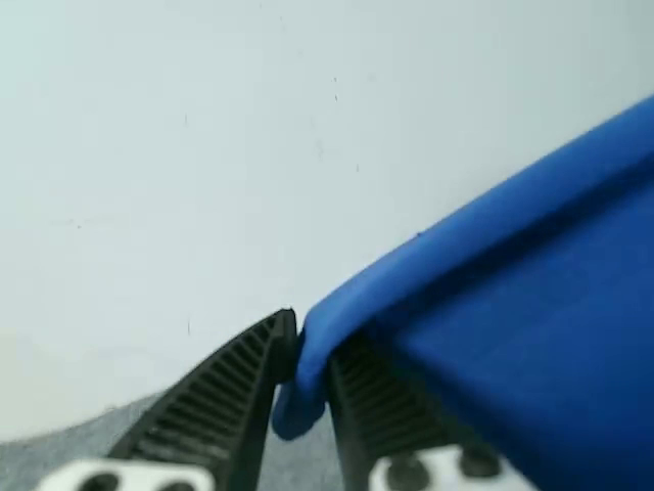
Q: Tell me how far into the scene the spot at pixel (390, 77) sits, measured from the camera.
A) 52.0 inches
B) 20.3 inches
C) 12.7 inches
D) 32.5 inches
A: C
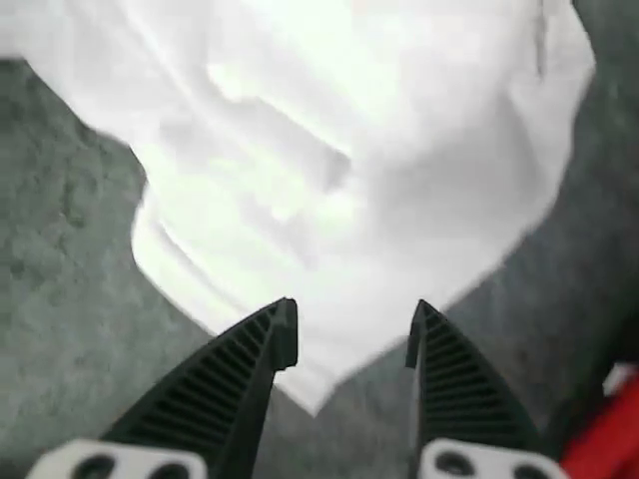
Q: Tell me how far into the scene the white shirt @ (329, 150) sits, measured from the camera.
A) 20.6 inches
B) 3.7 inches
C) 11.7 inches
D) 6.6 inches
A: D
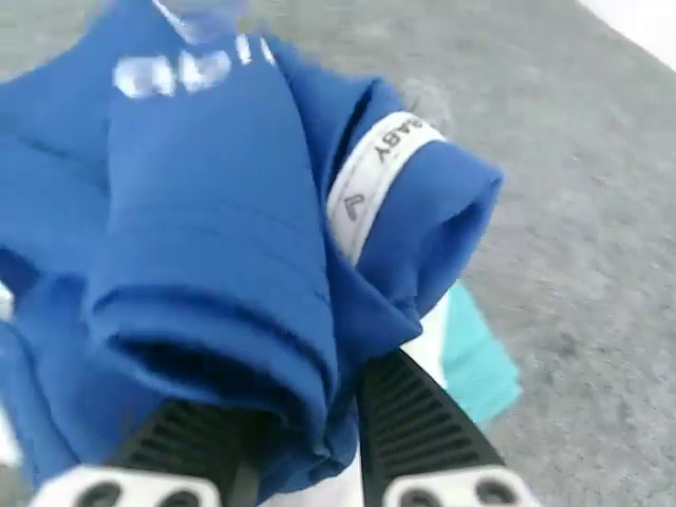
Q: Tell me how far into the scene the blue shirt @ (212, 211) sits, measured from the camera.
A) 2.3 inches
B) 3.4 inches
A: B
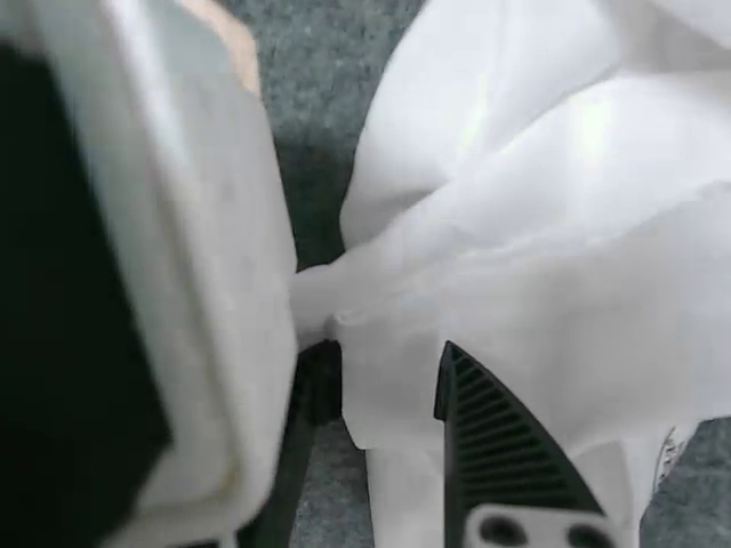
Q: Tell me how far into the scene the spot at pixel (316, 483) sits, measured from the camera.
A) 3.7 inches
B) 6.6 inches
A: B
